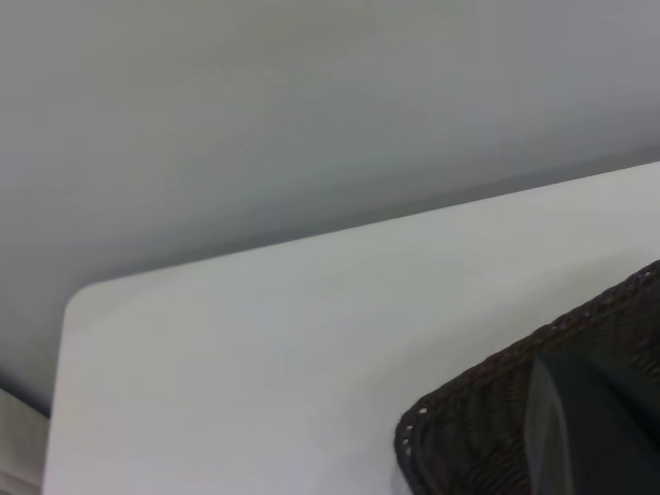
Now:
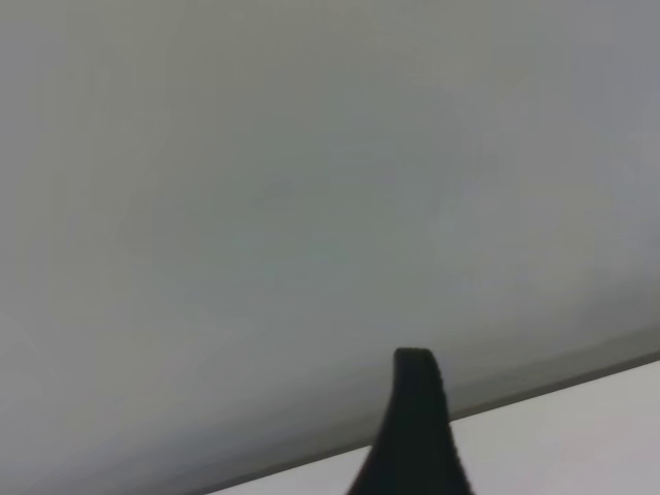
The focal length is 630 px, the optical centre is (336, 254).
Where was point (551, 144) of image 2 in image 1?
[479, 29]
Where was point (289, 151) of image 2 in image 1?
[303, 16]
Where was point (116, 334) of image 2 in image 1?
[171, 138]
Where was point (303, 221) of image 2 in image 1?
[308, 68]
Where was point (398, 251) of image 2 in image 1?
[370, 96]
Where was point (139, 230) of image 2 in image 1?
[197, 64]
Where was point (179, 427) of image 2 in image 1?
[206, 212]
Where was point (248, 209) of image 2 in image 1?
[271, 56]
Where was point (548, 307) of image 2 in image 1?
[469, 148]
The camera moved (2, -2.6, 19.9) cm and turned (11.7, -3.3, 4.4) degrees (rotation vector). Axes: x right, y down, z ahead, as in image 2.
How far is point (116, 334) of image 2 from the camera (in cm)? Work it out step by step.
In image 1: (171, 138)
Lens distortion: small
Corrected for the turn = (171, 138) rotated by (-11.7, 3.3, -4.4) degrees = (208, 280)
Disparity in x = 208 − 116 = 92 px
Pixels from centre = 208 − 336 = -128 px
Depth = (focal length × move right − pixels from centre × move ahead) / disparity = (630 × 2 − (-128) × 19.9) / 92 = (1260 − (-2547.2)) / 92 = 3807.2 / 92 = 41.4 cm
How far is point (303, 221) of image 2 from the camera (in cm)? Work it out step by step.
In image 1: (308, 68)
Lens distortion: small
Corrected for the turn = (308, 68) rotated by (-11.7, 3.3, -4.4) degrees = (336, 203)
Disparity in x = 336 − 303 = 33 px
Pixels from centre = 336 − 336 = 0 px
Depth = (focal length × move right − pixels from centre × move ahead) / disparity = (630 × 2 − 0 × 19.9) / 33 = (1260 − 0) / 33 = 1260 / 33 = 38.2 cm
